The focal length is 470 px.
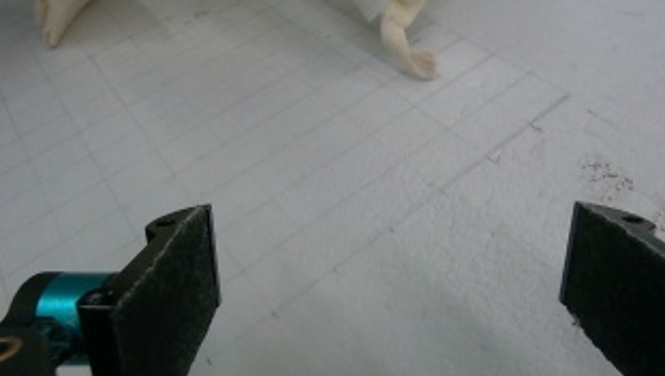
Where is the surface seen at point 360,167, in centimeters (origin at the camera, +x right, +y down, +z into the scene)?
(1.1, -0.8, 17.8)

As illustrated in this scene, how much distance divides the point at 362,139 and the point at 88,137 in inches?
4.97

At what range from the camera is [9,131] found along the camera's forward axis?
0.745 ft

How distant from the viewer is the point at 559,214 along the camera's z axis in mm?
151

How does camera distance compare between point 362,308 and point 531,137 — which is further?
point 531,137

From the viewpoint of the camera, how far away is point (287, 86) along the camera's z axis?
216 mm

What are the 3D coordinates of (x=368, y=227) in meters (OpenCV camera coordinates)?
(0.013, 0.014, 0.160)

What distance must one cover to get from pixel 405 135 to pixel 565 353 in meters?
0.097

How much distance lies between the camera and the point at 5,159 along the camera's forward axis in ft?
0.704

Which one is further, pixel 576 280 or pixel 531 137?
pixel 531 137

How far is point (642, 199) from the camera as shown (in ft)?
0.492

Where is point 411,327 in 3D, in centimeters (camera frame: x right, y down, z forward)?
(2.3, 4.1, 13.4)

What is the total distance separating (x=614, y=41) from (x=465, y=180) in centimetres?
10.4

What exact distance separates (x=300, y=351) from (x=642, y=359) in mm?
89

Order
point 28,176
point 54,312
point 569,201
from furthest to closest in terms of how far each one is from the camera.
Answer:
point 28,176
point 569,201
point 54,312

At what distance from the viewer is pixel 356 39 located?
23.1 centimetres

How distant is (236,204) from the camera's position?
0.577 feet

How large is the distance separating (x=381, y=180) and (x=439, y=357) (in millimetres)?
68

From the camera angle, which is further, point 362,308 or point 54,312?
point 362,308

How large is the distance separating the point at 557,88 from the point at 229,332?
157 mm

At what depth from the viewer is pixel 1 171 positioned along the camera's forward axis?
0.209 metres

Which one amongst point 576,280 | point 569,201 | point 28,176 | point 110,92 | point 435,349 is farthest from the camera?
point 110,92

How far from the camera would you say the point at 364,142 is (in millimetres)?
186
